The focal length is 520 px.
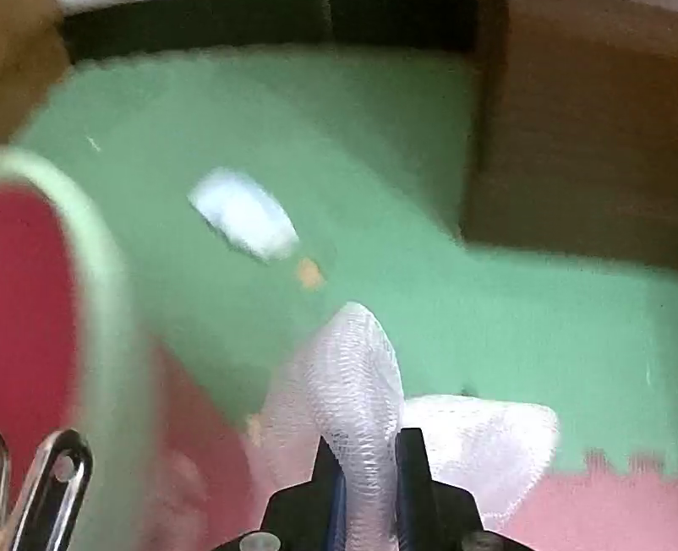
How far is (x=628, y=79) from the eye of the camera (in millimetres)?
291

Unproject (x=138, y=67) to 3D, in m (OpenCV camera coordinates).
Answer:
(-0.332, -0.344, 0.761)

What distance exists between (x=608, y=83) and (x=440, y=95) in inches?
13.81

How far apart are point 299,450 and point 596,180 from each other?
33.5 centimetres

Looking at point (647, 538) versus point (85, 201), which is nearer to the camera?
point (85, 201)

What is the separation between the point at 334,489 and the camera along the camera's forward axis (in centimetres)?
9.9

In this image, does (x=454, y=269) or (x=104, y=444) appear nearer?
(x=104, y=444)

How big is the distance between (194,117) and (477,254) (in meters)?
0.41

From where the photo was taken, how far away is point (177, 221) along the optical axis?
539mm

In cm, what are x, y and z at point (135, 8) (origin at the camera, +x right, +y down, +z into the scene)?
(-32.1, -41.8, 69.2)

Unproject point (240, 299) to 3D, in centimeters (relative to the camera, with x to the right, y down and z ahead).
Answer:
(-9.1, 2.2, 47.4)

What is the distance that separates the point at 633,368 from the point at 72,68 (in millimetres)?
956

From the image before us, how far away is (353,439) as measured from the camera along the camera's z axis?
0.388 feet

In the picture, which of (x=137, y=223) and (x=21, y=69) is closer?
(x=137, y=223)

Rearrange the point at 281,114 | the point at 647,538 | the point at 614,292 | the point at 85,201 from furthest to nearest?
the point at 281,114 → the point at 614,292 → the point at 647,538 → the point at 85,201

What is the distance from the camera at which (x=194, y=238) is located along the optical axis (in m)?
0.52

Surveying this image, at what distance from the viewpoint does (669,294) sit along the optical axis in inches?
17.08

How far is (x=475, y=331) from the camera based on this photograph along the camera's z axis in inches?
17.05

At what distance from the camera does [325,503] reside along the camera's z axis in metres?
0.09

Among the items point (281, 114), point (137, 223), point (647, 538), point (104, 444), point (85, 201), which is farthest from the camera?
point (281, 114)

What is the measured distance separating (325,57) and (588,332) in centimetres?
52.5

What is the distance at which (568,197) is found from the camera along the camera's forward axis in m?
0.39

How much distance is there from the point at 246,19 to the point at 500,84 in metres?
0.51
